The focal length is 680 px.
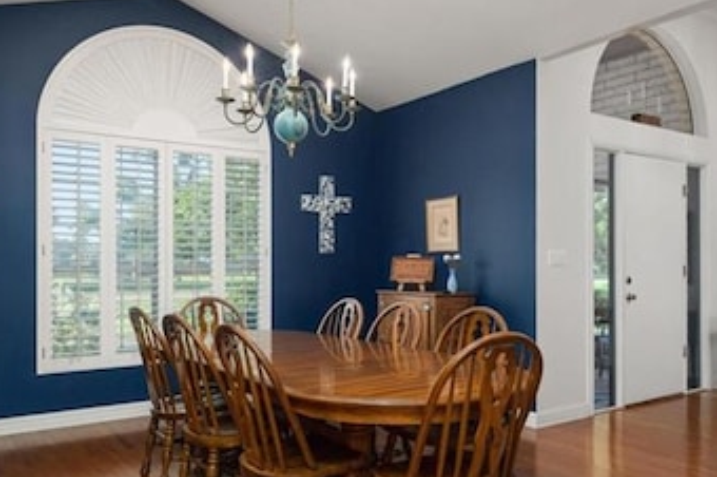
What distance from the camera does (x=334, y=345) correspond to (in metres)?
3.76

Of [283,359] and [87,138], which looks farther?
[87,138]

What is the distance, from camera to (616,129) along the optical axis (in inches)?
206

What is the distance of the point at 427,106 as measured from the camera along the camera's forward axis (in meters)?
5.85

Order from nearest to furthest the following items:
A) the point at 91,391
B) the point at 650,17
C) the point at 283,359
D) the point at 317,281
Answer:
the point at 283,359 < the point at 650,17 < the point at 91,391 < the point at 317,281

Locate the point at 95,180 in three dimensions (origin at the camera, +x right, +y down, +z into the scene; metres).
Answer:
(-1.91, -0.42, 5.18)

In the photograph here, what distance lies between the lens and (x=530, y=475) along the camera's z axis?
11.9 feet

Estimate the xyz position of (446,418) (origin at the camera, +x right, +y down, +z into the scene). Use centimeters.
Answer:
(28, 57, 212)

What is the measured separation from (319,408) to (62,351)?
10.9ft

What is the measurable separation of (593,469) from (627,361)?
1770 mm

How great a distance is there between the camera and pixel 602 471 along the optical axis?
144 inches

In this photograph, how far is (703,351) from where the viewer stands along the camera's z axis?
19.1 ft

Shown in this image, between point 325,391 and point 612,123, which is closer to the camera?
point 325,391

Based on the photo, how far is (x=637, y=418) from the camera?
484 cm

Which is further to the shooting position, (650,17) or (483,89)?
(483,89)

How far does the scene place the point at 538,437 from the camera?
4.39 meters

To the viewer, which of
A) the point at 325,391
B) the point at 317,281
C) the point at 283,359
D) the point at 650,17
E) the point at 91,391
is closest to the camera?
the point at 325,391

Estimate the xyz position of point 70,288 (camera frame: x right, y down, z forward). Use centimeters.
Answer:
(-206, 36, 508)

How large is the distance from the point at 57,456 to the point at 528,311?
317 cm

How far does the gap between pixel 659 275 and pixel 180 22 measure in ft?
14.3

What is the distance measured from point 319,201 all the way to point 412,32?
1780 millimetres

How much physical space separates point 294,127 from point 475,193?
2237mm

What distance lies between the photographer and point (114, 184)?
5.25 metres
